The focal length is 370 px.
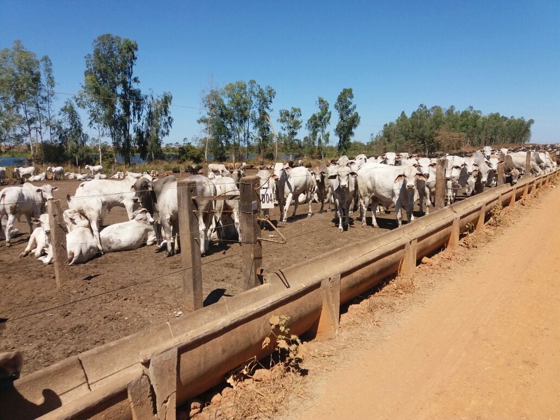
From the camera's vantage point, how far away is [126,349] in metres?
3.22

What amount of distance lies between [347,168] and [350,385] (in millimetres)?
8287

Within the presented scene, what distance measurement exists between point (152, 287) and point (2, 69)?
41.4 m

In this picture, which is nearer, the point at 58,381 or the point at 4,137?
the point at 58,381

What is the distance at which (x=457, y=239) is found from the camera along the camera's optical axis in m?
7.85

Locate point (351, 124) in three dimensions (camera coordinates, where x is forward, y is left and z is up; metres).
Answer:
(44.06, -8.60, 10.30)

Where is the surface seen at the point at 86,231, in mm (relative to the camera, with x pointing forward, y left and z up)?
(8203, 4353, -481)

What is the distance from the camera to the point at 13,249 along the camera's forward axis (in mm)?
9461

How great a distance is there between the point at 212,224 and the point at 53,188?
214 inches

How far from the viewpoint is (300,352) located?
12.7ft

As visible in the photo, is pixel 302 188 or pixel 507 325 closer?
pixel 507 325

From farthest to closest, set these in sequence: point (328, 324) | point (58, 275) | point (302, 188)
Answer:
point (302, 188), point (58, 275), point (328, 324)

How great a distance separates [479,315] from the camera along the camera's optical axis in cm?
500

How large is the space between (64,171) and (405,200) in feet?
113

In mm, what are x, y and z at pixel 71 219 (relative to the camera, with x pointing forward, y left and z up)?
(9047, 5150, -235)

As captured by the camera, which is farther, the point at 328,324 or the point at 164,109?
the point at 164,109

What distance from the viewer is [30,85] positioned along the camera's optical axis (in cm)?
3641

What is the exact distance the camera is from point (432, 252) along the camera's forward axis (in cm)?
756

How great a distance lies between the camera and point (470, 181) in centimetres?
1580

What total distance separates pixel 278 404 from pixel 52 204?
5.07 metres

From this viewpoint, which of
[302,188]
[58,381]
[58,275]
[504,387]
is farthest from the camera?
[302,188]

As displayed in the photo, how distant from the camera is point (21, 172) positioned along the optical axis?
30.4 metres

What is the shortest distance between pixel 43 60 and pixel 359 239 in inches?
1620
